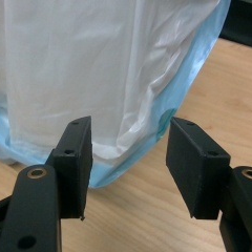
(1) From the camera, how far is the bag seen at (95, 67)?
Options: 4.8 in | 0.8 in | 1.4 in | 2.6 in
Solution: 4.8 in
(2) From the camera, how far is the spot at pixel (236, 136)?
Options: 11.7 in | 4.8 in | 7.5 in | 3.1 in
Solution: 11.7 in
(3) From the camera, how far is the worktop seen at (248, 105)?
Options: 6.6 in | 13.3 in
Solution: 13.3 in
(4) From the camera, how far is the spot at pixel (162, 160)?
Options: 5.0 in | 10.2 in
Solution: 10.2 in
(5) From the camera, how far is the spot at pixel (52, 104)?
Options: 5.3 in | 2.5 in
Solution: 5.3 in
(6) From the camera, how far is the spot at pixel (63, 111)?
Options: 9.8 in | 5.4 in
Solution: 5.4 in
